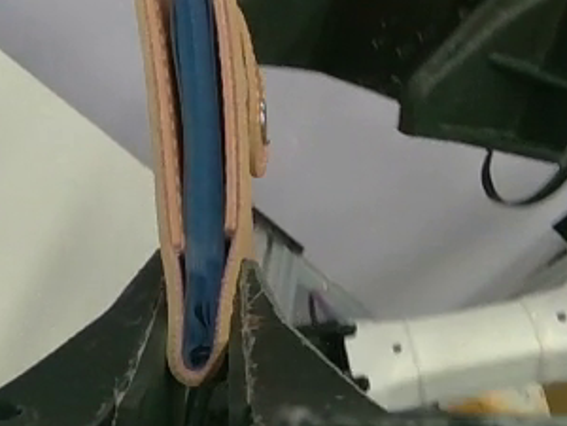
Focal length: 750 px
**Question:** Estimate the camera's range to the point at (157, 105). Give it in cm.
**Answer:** That's 12.5 centimetres.

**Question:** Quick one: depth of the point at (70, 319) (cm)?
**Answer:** The point at (70, 319) sits about 59.4 centimetres away.

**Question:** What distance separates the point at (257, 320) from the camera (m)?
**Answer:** It's roughly 0.107 metres from the lens.

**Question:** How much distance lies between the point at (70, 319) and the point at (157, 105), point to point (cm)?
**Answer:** Around 50.3 centimetres.

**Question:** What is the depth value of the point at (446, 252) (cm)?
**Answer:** It's about 88.0 centimetres away.

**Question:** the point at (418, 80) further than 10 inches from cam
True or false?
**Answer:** false

